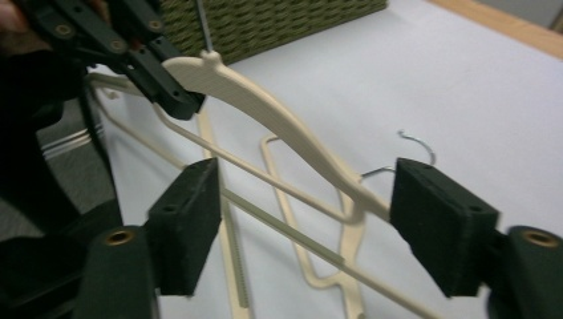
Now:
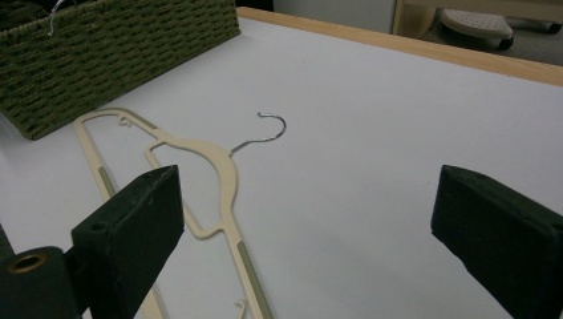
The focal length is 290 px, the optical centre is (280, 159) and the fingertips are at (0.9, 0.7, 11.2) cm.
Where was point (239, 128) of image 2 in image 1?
[374, 144]
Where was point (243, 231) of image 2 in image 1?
[366, 300]
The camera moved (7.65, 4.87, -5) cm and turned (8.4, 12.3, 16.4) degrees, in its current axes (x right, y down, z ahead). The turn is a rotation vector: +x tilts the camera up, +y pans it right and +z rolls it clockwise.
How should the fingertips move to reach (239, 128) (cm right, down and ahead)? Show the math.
In image 1: (374, 144)
Lens distortion: small
Without the rotation = (374, 144) rotated by (-8.4, -12.3, -16.4) degrees = (308, 170)
Disparity in x = 308 - 239 = 69 px
Pixels from centre = 308 - 280 = 28 px
Depth = (focal length * move right - pixels from centre * move ahead) / disparity = (290 * 7.65 - 28 * (-5)) / 69 = (2218.5 - (-140)) / 69 = 2358.5 / 69 = 34.2 cm
Right of the camera = (x - centre x) * depth / focal length = (239 - 280) * 34.2 / 290 = -4.8 cm
Down from the camera = (y - centre y) * depth / focal length = (128 - 159) * 34.2 / 290 = -3.7 cm
Offset = (right, down, depth) - fingertips = (-4.8, -3.7, 34.2) - (0.9, 0.7, 11.2) = (-5.7, -4.4, 23.0) cm
Is that point where the fingertips would close? no
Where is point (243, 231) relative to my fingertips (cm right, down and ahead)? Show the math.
In image 1: (366, 300)
Lens distortion: small
Without the rotation = (366, 300) rotated by (-8.4, -12.3, -16.4) degrees = (349, 324)
Disparity in x = 349 - 243 = 106 px
Pixels from centre = 349 - 280 = 69 px
Depth = (focal length * move right - pixels from centre * move ahead) / disparity = (290 * 7.65 - 69 * (-5)) / 106 = (2218.5 - (-345)) / 106 = 2563.5 / 106 = 24.2 cm
Right of the camera = (x - centre x) * depth / focal length = (243 - 280) * 24.2 / 290 = -3.1 cm
Down from the camera = (y - centre y) * depth / focal length = (231 - 159) * 24.2 / 290 = 6.0 cm
Offset = (right, down, depth) - fingertips = (-3.1, 6.0, 24.2) - (0.9, 0.7, 11.2) = (-4.0, 5.3, 13.0) cm
Is that point where the fingertips would close? no
